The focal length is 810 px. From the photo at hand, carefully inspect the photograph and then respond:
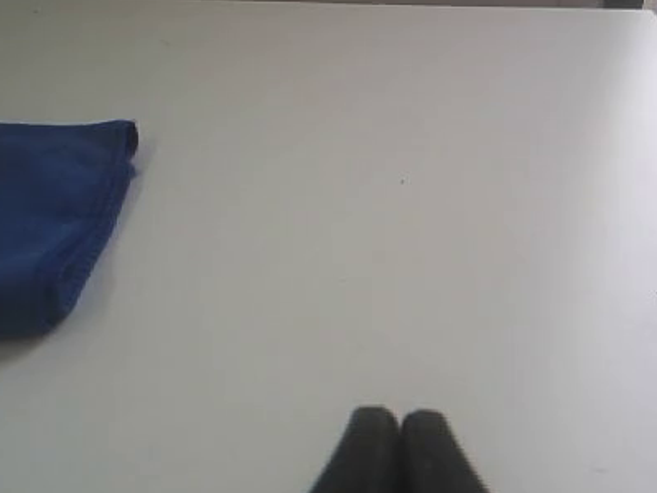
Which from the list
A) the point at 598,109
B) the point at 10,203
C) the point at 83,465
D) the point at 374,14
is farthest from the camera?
the point at 374,14

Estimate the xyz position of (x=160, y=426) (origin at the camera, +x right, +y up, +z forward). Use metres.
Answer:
(-0.065, -0.070, 0.325)

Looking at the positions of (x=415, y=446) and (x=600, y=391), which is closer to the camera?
(x=415, y=446)

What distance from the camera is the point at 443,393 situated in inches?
13.20

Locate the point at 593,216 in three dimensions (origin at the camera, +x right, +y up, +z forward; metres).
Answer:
(0.147, 0.017, 0.440)

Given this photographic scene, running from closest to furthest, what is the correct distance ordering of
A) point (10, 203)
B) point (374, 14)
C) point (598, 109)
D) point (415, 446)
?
point (415, 446), point (10, 203), point (598, 109), point (374, 14)

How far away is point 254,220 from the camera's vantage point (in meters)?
0.440

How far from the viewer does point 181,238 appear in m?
0.427

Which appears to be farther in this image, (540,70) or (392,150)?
(540,70)

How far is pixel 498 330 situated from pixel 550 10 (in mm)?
431

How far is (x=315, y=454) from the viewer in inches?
12.24

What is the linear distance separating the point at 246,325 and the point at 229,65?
0.287 metres

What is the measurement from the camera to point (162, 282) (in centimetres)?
39.7

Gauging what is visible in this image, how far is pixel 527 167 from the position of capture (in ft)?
1.589

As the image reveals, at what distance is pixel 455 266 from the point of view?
405 mm

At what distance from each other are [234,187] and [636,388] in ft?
0.800

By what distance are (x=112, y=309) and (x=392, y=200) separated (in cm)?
16.2

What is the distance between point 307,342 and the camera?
36.1 centimetres

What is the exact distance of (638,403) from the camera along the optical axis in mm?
329

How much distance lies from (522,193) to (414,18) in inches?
10.90

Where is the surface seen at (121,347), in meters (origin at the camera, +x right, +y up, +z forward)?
(-0.089, -0.044, 0.361)

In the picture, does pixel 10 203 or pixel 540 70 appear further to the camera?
pixel 540 70

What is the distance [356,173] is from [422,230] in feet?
0.219
